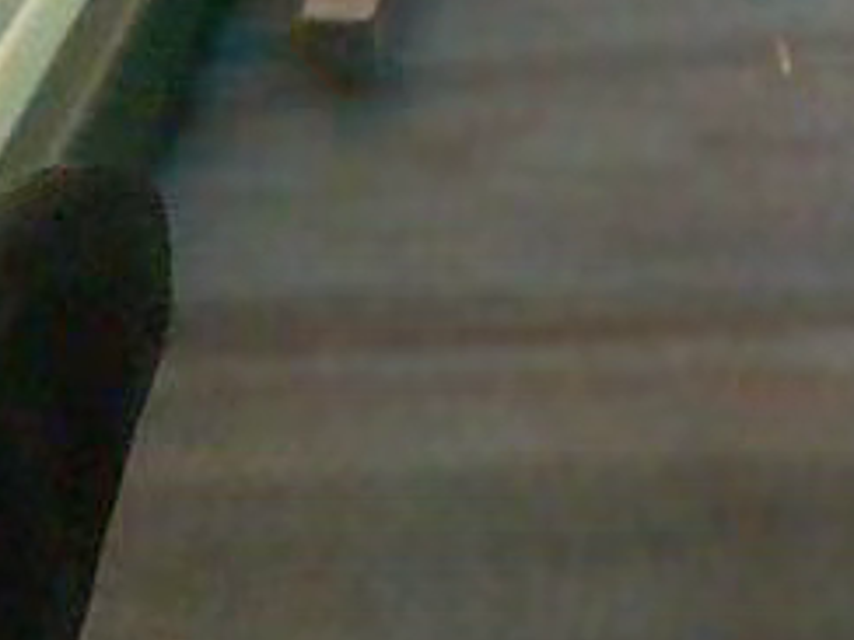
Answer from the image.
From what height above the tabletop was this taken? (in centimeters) 13.2
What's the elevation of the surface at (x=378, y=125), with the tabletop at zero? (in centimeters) 0.0
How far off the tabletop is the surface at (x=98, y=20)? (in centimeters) 1.9
